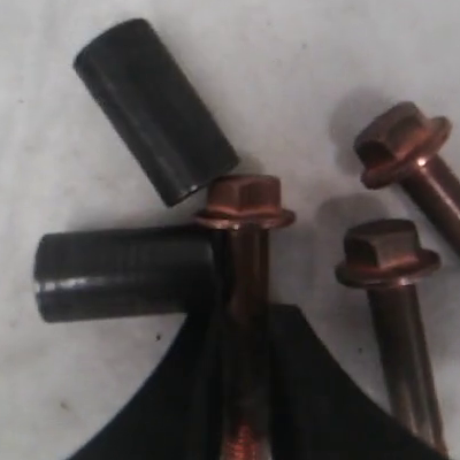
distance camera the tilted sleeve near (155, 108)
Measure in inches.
3.9
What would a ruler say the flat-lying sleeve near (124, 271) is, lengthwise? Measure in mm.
32
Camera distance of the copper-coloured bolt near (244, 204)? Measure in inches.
4.0
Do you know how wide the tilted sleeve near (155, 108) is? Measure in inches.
0.6
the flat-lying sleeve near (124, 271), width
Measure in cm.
1.6
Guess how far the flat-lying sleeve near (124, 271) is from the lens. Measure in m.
0.101
